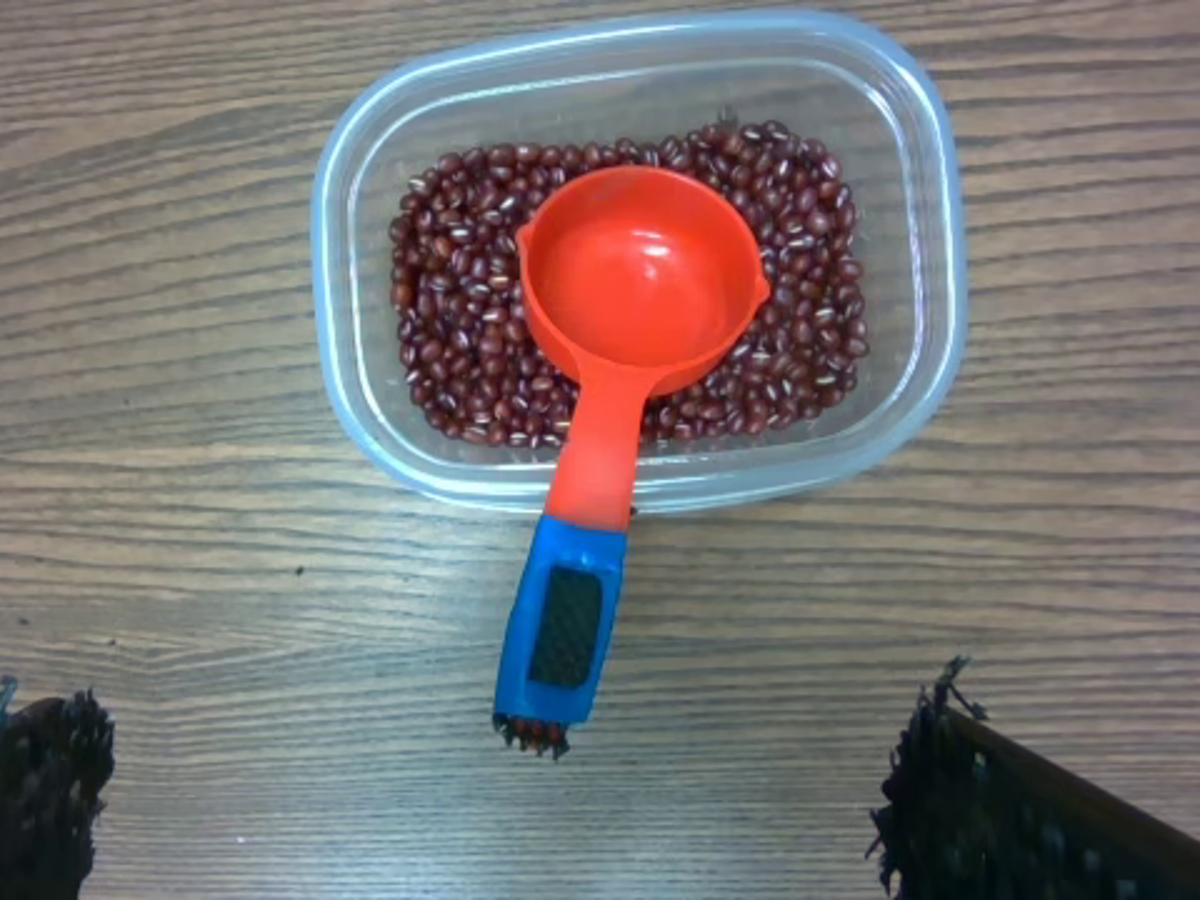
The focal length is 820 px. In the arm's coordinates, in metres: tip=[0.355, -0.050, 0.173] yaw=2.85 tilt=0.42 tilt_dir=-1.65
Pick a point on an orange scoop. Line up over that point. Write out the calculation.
Orange scoop: at (638, 271)
Going straight down, the gripper lands at: (546, 595)
Gap right in the picture ≈ 0.023 m
Gap up in the picture ≈ 0.083 m
Picture right, in the arm's axes = (cos(yaw), sin(yaw)) = (cos(2.85), sin(2.85)) = (-0.958, 0.287)
Picture up, in the arm's axes = (-sin(yaw), cos(yaw)) = (-0.287, -0.958)
Move = gap right · picture right + gap up · picture up = 0.023 · (-0.958, 0.287) + 0.083 · (-0.287, -0.958) = (-0.046, -0.073) m
Goal = tip + move = (0.355, -0.050) + (-0.046, -0.073) = (0.309, -0.123) m
Distance to move = √((-0.046)² + (-0.073)²) = 0.086 m
Lined up already (within 0.02 m)? 0.086 ≥ 0.02, so no
